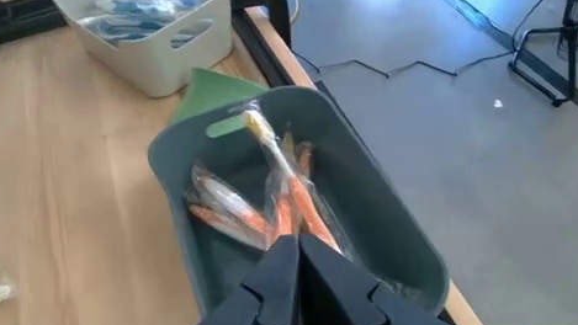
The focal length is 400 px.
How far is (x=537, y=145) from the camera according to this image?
1.456m

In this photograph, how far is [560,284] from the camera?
1.148 metres

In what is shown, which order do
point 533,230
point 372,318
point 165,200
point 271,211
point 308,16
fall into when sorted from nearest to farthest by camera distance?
point 372,318
point 271,211
point 165,200
point 533,230
point 308,16

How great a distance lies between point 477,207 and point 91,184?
123.8cm

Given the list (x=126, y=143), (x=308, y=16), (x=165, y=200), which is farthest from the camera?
(x=308, y=16)

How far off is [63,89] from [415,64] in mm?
1561

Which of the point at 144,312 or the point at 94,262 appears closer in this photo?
the point at 144,312

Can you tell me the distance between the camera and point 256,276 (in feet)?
0.250

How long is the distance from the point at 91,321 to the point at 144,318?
4.1cm

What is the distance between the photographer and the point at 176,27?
1.262ft

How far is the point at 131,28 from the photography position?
44.2 cm

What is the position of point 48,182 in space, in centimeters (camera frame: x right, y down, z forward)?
(-23.4, 2.0, 37.1)

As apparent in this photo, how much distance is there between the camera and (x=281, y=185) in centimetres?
29.3

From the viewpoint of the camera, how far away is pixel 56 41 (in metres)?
0.515

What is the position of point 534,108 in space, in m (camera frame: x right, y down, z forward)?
(0.921, -0.200, 1.564)

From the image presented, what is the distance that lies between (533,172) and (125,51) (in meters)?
1.405

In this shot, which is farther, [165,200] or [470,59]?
[470,59]

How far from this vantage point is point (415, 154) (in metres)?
1.450

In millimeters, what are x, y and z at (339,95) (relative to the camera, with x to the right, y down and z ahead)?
(202, -272, 1654)

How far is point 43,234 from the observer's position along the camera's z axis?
1.101 feet

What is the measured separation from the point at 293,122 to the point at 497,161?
1.300 m

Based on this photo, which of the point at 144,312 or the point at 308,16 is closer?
the point at 144,312

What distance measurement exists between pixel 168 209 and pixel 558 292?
120.9 centimetres
